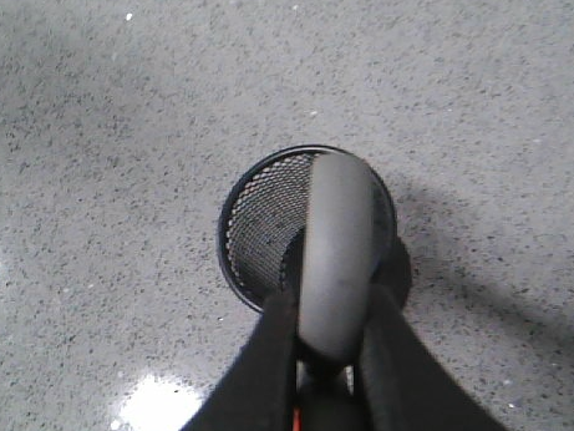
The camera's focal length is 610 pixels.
Operator: what is distance of the spot at pixel 414,100 to the camera
Robot: ~15.9 in
Operator: depth from camera for the spot at pixel 275,334
Robot: ~3.8 in
Operator: Estimate how far from the lens the spot at pixel 219,344 is.
Robot: ~15.2 in
Operator: Let me know whether the spot at pixel 455,416 is farther from the camera than 2 in.
Robot: yes
Operator: please estimate depth for the spot at pixel 319,229
Robot: ~3.7 in
Operator: Less than 40 in from the camera: is that where the spot at pixel 183,34 is?
Robot: yes
Operator: Estimate how far from the lens the spot at pixel 44,341 is.
Robot: ~16.5 in
